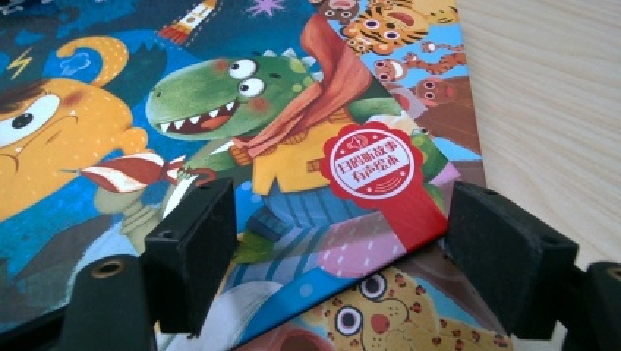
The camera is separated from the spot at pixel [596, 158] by 155mm.
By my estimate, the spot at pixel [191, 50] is 159mm from the camera.
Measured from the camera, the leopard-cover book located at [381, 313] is 98mm away.
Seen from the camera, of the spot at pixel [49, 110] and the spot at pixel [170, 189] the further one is the spot at pixel [49, 110].
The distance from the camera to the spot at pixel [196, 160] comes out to 113mm.
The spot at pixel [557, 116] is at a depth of 172mm.
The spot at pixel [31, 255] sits 96mm from the camera.
